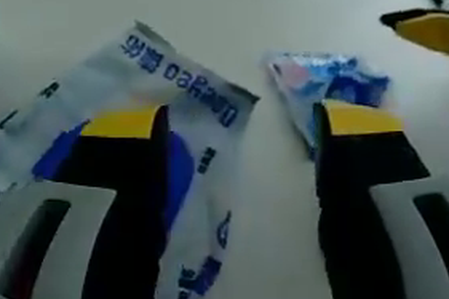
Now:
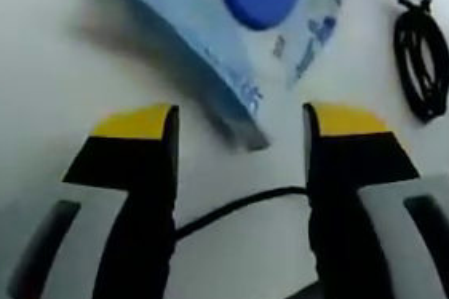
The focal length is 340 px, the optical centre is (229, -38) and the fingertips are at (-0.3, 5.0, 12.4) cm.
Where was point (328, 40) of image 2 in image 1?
[211, 285]
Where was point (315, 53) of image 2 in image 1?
out of view
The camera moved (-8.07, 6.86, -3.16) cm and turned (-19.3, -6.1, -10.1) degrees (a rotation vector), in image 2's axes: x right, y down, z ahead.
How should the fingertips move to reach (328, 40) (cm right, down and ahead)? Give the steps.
Same point in image 1: (211, 285)
Lens distortion: too large to triangulate
Estimated depth ≈ 20.7 cm
Right of the camera ≈ 6.3 cm
Down from the camera ≈ 5.0 cm
From the fingertips = (right, down, depth) − fingertips = (6.3, 5.0, 20.7) − (-0.3, 5.0, 12.4) = (6.6, 0.0, 8.3) cm
Would closing now pinch that exact spot? no
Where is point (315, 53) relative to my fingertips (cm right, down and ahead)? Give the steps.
Same point in image 1: out of view, so can't triangulate
Estimated depth ≈ 18.7 cm
Right of the camera ≈ 5.0 cm
Down from the camera ≈ 5.2 cm
From the fingertips = (right, down, depth) − fingertips = (5.0, 5.2, 18.7) − (-0.3, 5.0, 12.4) = (5.3, 0.2, 6.3) cm
Would closing now pinch that exact spot? no
